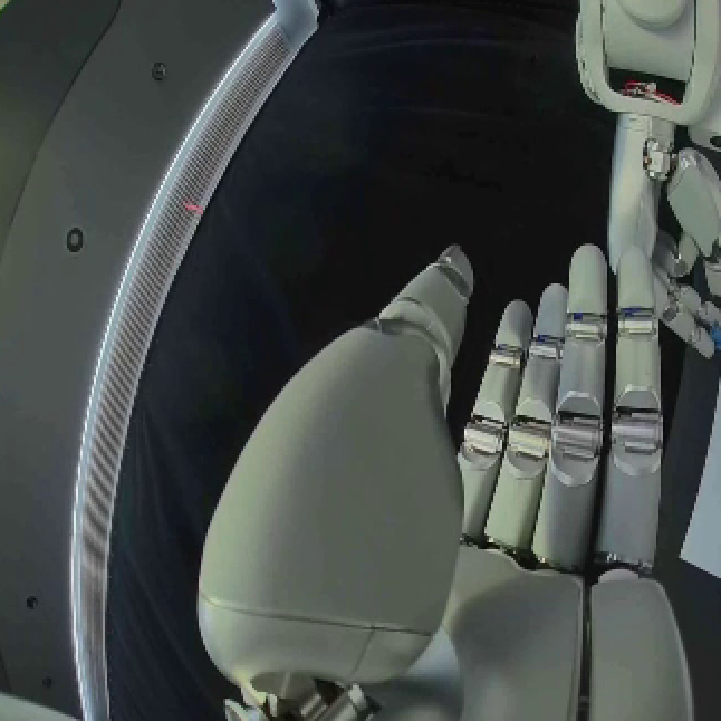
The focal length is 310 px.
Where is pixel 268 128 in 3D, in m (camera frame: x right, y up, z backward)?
(-0.409, 0.761, -1.120)

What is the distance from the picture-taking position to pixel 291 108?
42.79 inches

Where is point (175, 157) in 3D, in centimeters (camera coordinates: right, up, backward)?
(-79.0, 65.2, -104.9)

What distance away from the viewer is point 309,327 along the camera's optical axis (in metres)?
0.787

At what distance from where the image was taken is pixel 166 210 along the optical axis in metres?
1.093

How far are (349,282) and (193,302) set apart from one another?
2.241 feet

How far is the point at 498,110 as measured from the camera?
0.668 metres

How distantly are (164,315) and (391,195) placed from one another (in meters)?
1.019

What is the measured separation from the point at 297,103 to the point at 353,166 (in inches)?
19.56

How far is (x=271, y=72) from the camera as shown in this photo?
1173 mm

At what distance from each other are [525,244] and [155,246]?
1.336 m

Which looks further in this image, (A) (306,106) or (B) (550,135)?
(A) (306,106)

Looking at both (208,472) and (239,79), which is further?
(239,79)

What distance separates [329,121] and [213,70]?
62.7 cm

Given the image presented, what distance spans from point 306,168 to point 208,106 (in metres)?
0.611

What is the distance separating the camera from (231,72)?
41.88 inches

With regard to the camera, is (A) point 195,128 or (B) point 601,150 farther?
(A) point 195,128

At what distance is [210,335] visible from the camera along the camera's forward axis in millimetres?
975

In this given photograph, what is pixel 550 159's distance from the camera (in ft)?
1.899

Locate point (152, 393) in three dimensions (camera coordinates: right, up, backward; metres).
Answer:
(-0.847, -0.102, -1.097)

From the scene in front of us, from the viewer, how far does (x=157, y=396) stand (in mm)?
1076

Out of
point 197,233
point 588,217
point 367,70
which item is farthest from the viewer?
point 197,233

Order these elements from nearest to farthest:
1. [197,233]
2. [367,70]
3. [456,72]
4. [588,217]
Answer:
[588,217] → [456,72] → [367,70] → [197,233]
